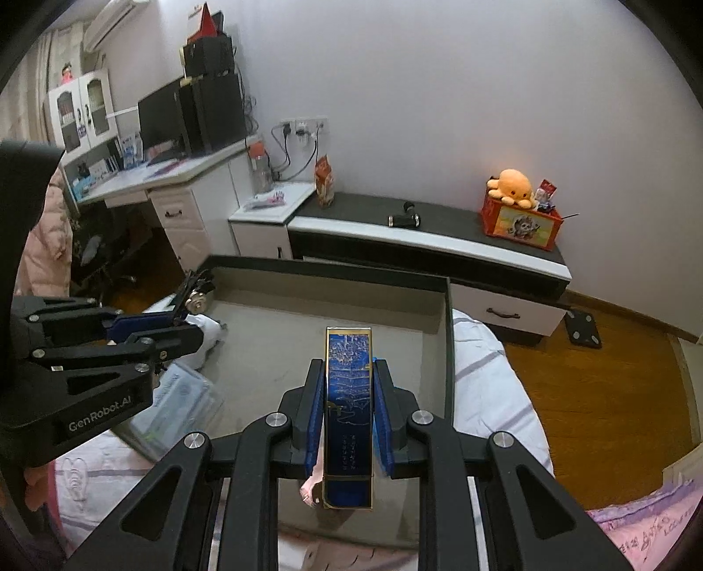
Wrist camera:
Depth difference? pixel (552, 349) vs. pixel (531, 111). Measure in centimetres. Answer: 30.4cm
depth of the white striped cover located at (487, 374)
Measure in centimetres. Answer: 23.4cm
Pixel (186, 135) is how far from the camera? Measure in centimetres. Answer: 87.3cm
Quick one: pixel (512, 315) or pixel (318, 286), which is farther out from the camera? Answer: pixel (512, 315)
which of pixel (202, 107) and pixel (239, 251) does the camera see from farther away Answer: pixel (239, 251)
